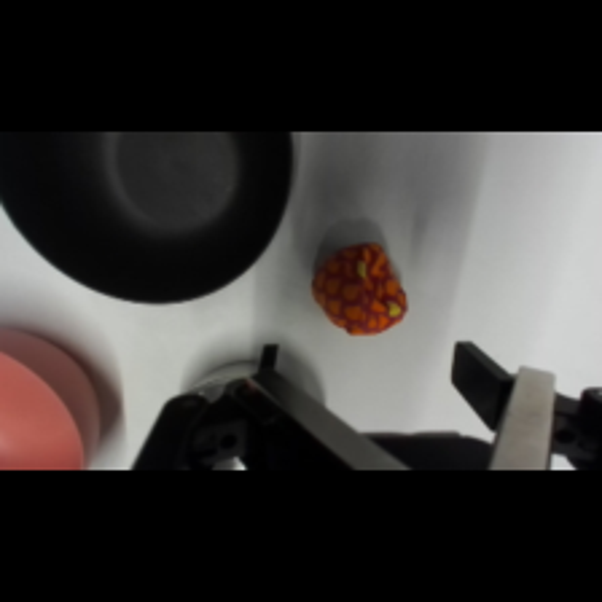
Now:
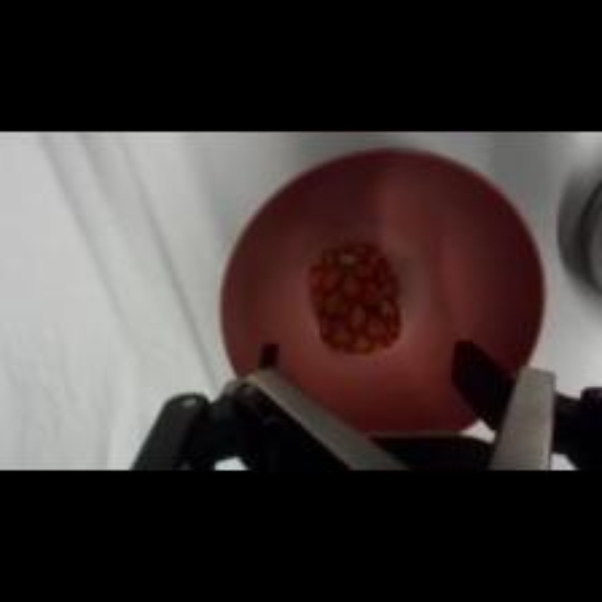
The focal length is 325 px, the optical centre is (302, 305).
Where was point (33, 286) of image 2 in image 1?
out of view
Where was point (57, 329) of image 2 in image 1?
out of view
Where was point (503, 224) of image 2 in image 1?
[71, 404]
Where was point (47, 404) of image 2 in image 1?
out of view
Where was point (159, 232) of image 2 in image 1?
out of view
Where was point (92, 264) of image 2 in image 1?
out of view
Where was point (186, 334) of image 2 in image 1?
out of view
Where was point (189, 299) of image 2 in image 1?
out of view
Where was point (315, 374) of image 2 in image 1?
out of view
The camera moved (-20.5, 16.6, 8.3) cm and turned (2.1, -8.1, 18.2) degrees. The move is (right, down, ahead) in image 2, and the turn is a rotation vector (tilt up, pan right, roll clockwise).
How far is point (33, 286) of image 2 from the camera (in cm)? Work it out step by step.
Same point in image 1: out of view, so can't triangulate
Depth ≈ 24.1 cm
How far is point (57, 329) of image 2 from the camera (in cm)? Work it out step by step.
Same point in image 1: out of view, so can't triangulate
Depth ≈ 24.9 cm
